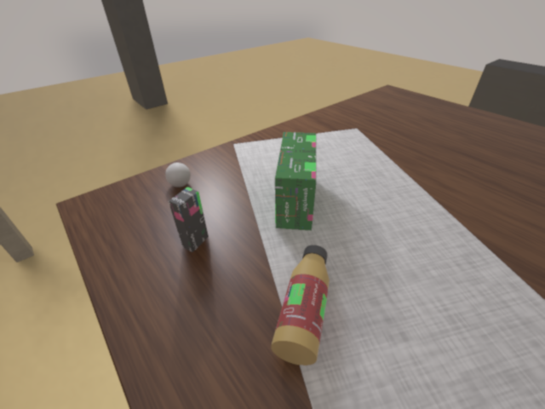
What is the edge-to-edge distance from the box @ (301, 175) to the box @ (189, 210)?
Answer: About 10 centimetres
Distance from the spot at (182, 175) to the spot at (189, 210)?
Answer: About 15 centimetres
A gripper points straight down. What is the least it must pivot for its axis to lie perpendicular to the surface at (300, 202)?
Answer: About 90 deg
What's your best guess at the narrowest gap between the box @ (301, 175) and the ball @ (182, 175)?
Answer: About 16 centimetres
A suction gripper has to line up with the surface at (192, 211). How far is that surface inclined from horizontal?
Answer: About 90 deg
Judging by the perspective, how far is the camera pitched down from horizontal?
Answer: About 39 deg
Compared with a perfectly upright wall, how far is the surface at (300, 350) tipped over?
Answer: About 0 deg
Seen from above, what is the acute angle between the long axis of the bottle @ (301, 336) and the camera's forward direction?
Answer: About 17 deg
